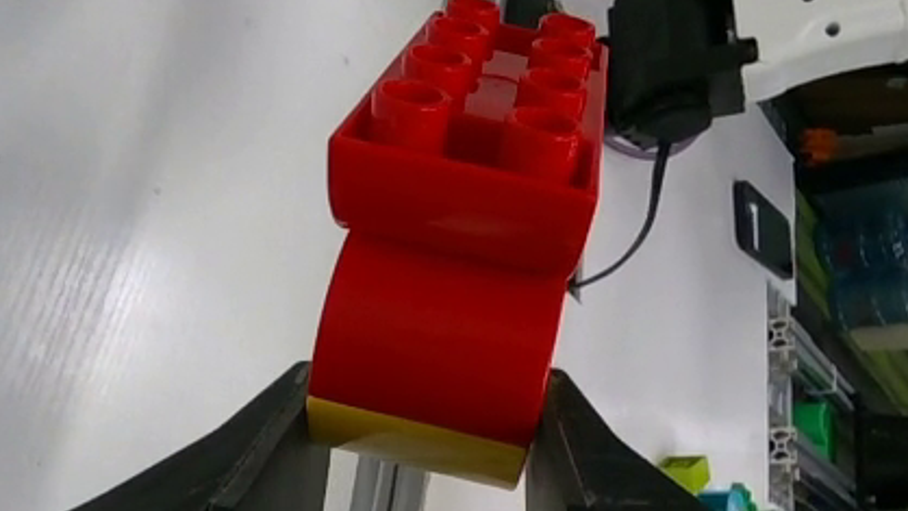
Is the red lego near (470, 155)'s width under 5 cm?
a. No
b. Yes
b.
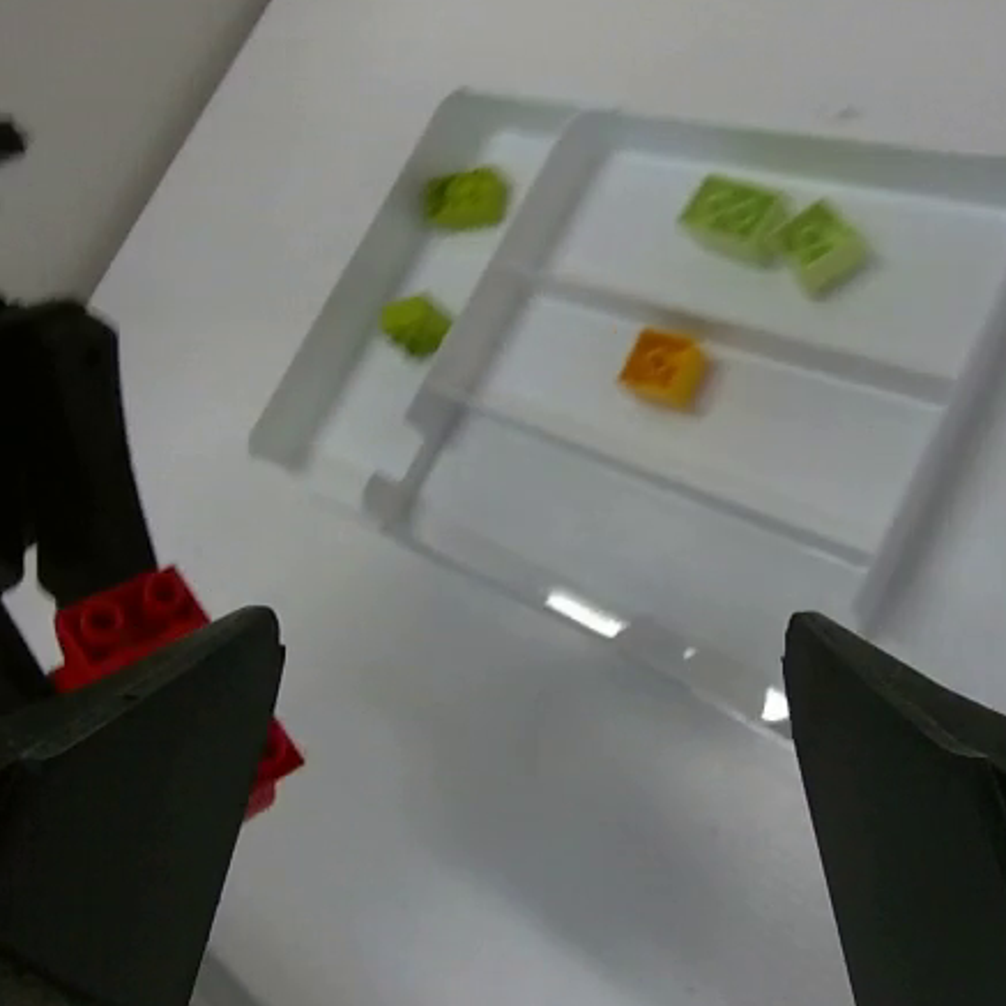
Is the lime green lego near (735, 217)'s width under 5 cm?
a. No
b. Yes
b.
